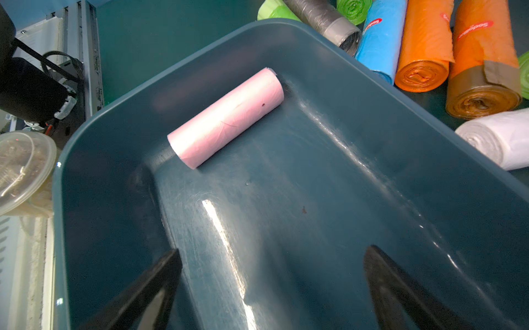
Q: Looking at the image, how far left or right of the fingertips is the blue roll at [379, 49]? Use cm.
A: Right: 12.0 cm
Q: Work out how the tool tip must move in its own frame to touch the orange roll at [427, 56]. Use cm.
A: Right: 16.2 cm; up: 8.9 cm; forward: 15.3 cm
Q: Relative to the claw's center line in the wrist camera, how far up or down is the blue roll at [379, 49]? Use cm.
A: Up: 9.5 cm
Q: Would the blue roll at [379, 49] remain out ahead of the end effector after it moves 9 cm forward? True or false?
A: True
